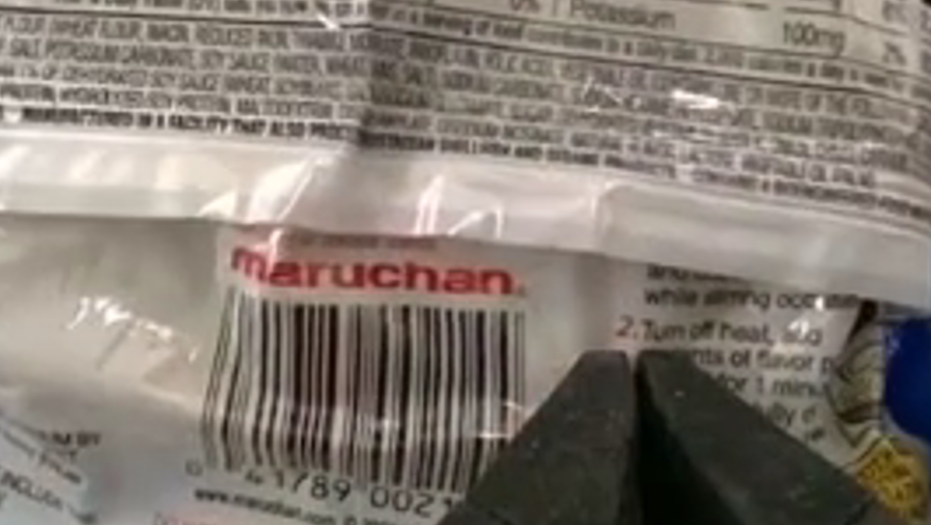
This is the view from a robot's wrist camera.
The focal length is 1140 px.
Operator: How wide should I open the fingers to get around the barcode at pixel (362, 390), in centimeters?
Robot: Approx. 1.5 cm.
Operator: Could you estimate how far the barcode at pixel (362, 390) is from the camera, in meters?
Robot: Approx. 0.096 m.
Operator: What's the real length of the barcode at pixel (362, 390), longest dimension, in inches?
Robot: Approx. 1.0 in.
